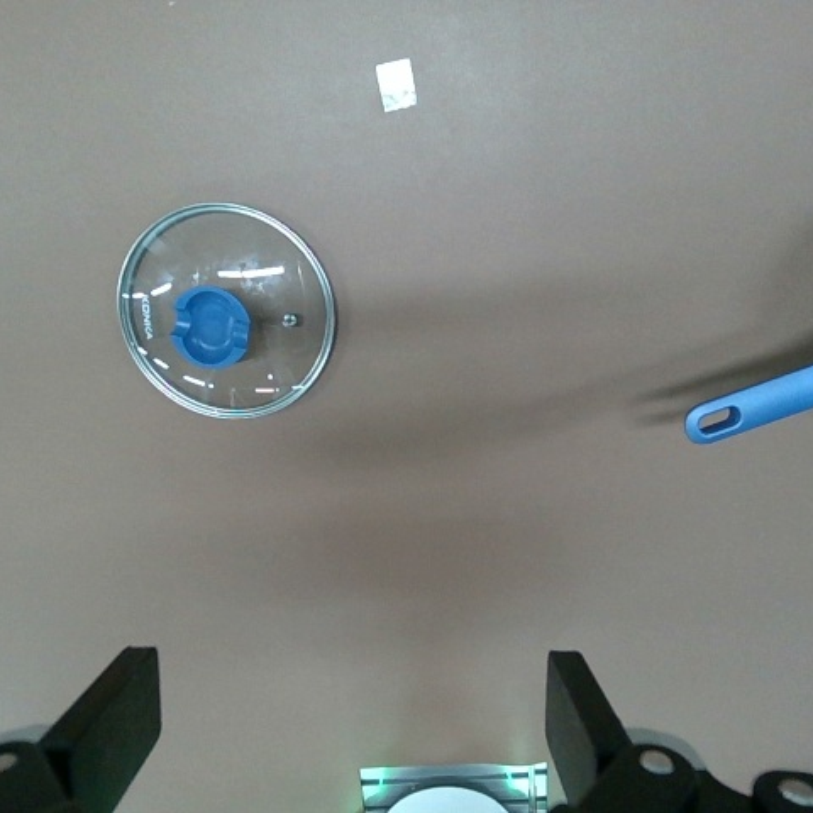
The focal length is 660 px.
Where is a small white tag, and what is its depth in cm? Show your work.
Location: (397, 83)
Edges: (392, 62), (401, 108)
Size in the image = √((401 − 392)² + (108 − 62)²) = 47 px
Real size ≈ 3.1 cm
Depth = focal length × real size ÷ size in the image = 660 × 3.1 ÷ 47 = 43.5 cm
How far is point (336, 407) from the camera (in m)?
0.542
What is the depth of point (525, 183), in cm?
47.9
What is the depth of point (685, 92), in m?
0.456
